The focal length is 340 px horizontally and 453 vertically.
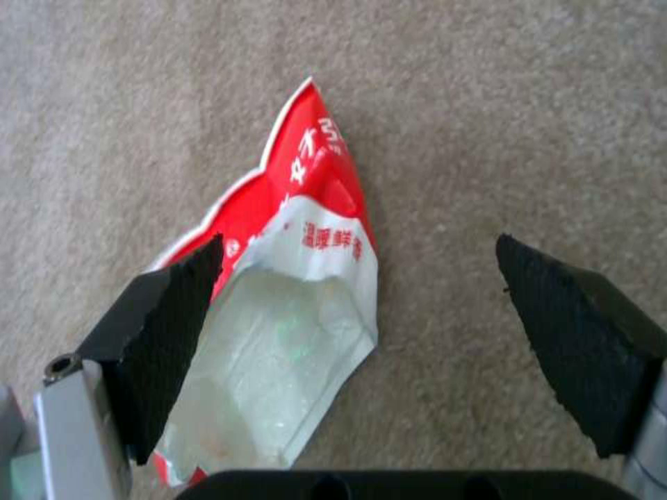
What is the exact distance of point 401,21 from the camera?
0.207 metres

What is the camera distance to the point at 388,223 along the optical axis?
177 millimetres

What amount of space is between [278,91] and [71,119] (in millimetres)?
237

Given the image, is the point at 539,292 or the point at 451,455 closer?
the point at 539,292

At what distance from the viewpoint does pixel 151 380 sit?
81 millimetres

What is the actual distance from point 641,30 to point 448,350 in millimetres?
140

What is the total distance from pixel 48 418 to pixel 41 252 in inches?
11.87

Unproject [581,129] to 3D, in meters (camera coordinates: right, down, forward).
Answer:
(0.112, -0.041, 0.153)

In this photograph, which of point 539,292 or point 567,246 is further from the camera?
point 567,246

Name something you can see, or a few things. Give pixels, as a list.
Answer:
- red wrapper (292, 278)

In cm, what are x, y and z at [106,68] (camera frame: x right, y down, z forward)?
(-22.4, -13.2, 32.7)

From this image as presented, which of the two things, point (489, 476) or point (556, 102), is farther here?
point (556, 102)

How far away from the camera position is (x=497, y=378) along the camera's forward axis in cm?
14.1

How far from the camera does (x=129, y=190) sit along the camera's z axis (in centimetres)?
26.6

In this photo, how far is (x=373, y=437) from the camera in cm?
15.2

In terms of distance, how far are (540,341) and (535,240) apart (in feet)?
0.200

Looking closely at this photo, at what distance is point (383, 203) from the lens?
181mm

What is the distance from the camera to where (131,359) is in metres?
0.074
